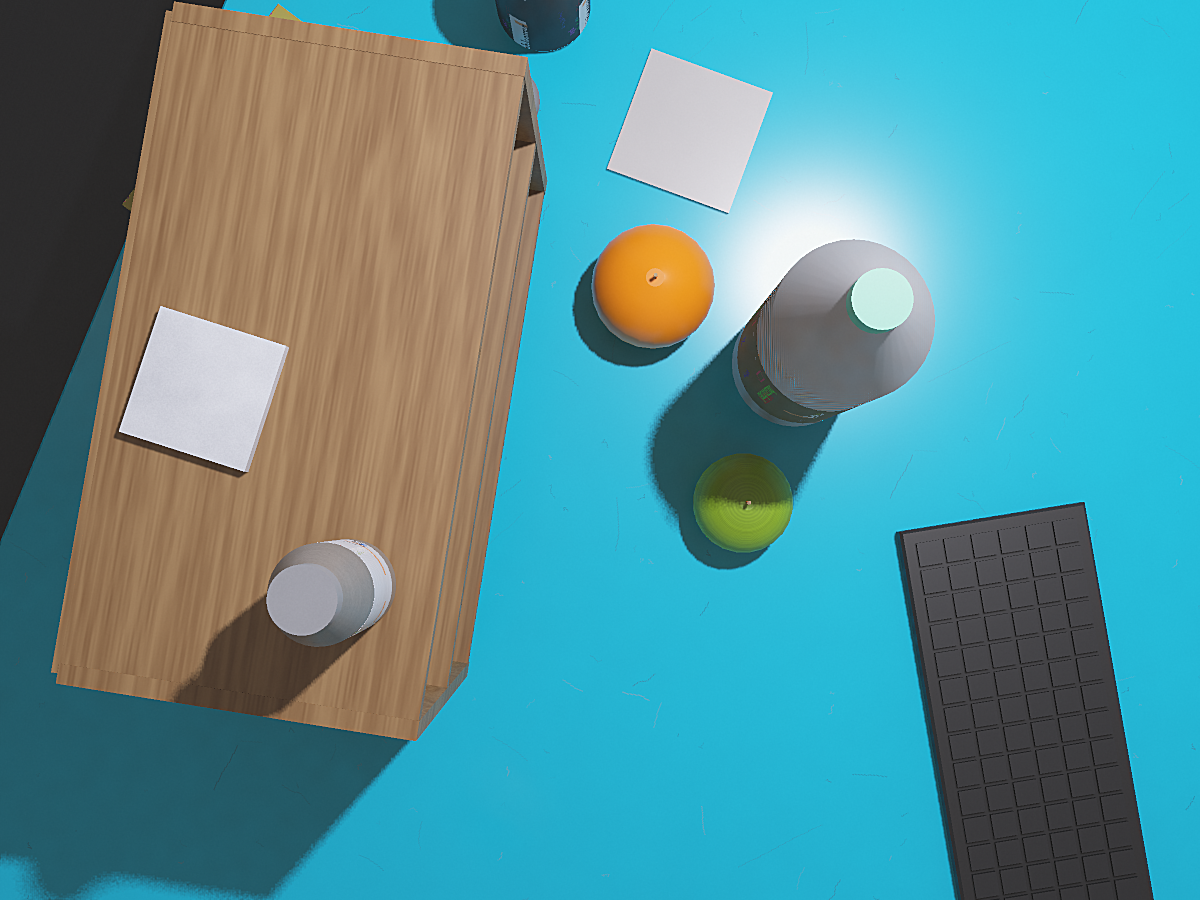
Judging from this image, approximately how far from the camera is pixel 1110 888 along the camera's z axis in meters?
0.968

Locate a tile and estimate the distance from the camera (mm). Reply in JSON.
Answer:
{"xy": [204, 389], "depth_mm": 714}

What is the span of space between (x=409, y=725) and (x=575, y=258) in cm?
40.4

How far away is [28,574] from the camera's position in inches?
39.09

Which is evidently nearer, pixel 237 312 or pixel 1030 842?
pixel 237 312

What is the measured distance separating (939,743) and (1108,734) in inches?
4.56

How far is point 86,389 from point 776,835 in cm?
57.3

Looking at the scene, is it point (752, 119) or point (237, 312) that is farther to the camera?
point (752, 119)

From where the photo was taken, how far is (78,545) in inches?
28.30

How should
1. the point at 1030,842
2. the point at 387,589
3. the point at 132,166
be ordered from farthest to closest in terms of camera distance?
the point at 132,166 → the point at 1030,842 → the point at 387,589

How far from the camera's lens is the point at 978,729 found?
3.198ft

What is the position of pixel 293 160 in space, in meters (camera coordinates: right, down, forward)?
(-0.156, -0.148, 0.727)

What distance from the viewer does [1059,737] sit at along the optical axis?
975 mm

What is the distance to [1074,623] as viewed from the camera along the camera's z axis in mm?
975

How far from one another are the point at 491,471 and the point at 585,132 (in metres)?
0.249

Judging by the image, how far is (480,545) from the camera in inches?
38.73

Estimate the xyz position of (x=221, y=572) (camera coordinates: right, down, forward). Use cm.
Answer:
(-19.1, 6.2, 71.8)

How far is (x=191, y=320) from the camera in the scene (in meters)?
0.716
